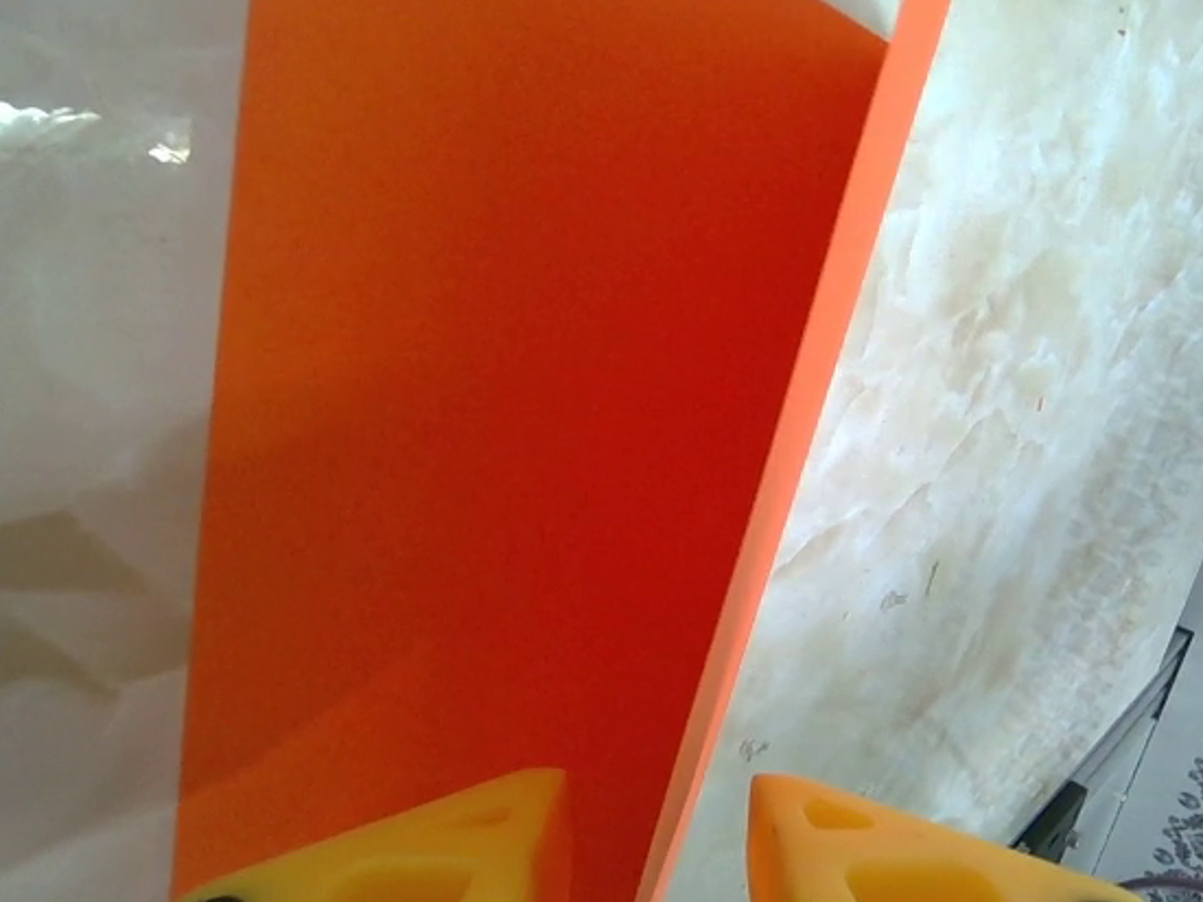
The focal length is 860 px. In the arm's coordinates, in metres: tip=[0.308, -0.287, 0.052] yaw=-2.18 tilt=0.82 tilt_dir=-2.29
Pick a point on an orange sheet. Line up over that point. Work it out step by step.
Orange sheet: pixel (534, 200)
Where the gripper would land: (453, 651)
Error right in the image ~ 0.019 m
Error up in the image ~ 0.056 m
Image right, in the arm's axes = (cos(yaw), sin(yaw)) = (cos(-2.18), sin(-2.18)) = (-0.572, -0.820)
Image up, in the arm's axes = (-sin(yaw), cos(yaw)) = (0.820, -0.572)
Move = error right * image right + error up * image up = 0.019 * (-0.572, -0.820) + 0.056 * (0.820, -0.572) = (0.035, -0.048) m
New position = tip + move = (0.308, -0.287) + (0.035, -0.048) = (0.343, -0.335) m
Distance to move = sqrt(0.035**2 + (-0.048)**2) = 0.059 m
Lined up to begin with (within 0.02 m)? 0.059 >= 0.02, so no
